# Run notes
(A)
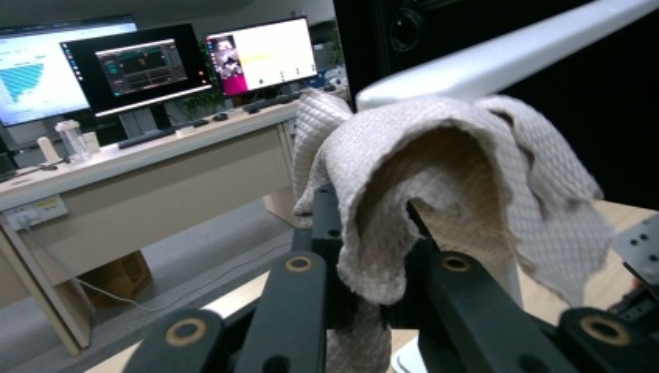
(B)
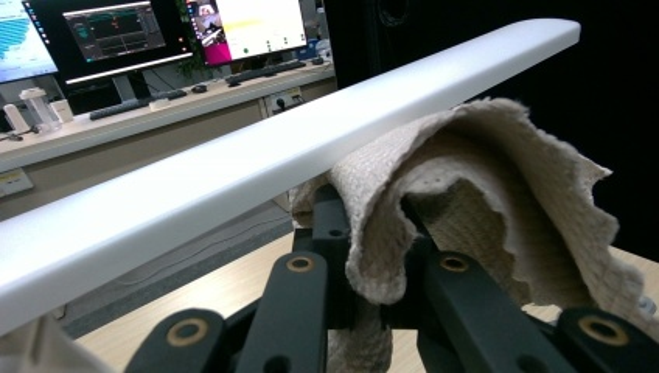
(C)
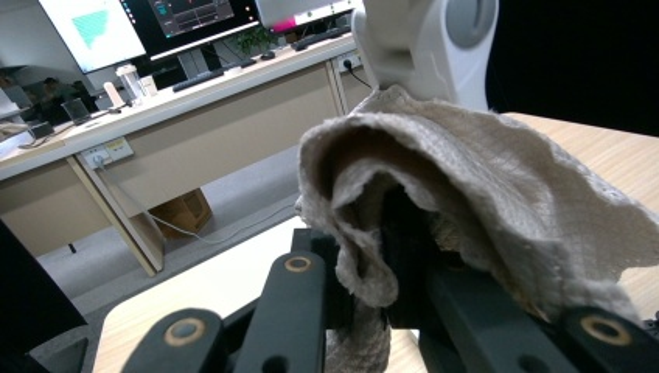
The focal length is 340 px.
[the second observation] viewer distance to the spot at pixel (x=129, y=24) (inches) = 63.8
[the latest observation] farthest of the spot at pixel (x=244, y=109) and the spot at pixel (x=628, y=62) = spot at pixel (x=244, y=109)
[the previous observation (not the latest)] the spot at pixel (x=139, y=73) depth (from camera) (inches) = 70.1
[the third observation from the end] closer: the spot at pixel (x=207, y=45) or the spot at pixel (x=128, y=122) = spot at pixel (x=207, y=45)
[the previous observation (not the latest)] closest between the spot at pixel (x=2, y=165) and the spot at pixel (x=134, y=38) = spot at pixel (x=2, y=165)
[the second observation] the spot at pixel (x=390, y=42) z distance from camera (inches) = 55.8
